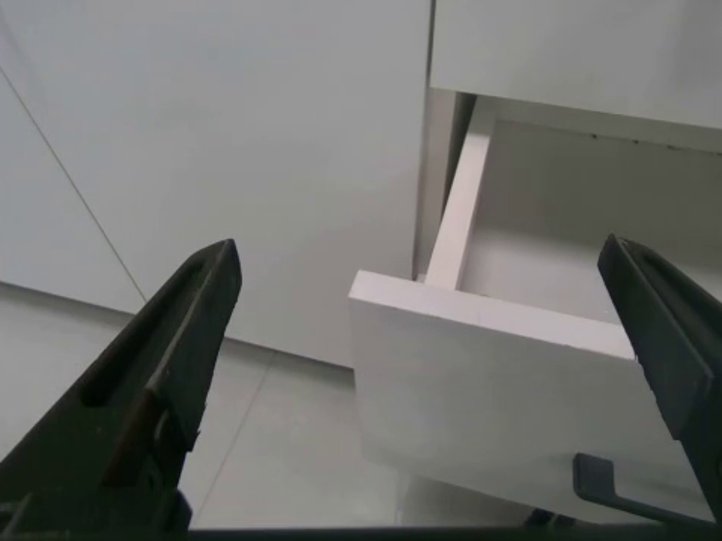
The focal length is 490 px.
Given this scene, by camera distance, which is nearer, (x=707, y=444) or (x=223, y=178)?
(x=707, y=444)

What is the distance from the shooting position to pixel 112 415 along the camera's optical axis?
0.249 ft

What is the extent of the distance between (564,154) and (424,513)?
0.43 m

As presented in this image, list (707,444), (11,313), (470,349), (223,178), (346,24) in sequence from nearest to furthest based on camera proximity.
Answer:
(707,444) → (470,349) → (346,24) → (223,178) → (11,313)

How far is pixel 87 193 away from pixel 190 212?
114 mm

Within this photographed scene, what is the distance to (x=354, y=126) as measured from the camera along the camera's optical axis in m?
0.36

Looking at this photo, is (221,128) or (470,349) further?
(221,128)

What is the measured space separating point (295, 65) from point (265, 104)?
4.3 cm

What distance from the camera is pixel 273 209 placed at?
0.44 meters

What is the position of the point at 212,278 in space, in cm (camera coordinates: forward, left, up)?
(10.9, 3.3, -0.2)

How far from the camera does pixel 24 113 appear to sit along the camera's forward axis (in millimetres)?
438

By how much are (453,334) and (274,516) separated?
456mm

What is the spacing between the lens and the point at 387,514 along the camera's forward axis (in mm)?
558

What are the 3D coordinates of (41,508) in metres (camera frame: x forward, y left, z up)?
(0.063, 0.041, -0.030)

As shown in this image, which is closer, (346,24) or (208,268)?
(208,268)

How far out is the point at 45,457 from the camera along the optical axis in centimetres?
7.0

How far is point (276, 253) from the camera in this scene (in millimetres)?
483

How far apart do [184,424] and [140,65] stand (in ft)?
1.16

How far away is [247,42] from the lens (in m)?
0.33

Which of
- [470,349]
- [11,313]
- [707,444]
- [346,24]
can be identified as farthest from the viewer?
[11,313]

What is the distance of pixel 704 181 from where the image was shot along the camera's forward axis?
0.49m

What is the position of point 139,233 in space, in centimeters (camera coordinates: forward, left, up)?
(52.3, 23.3, 3.9)

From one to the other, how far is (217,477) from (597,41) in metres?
0.59
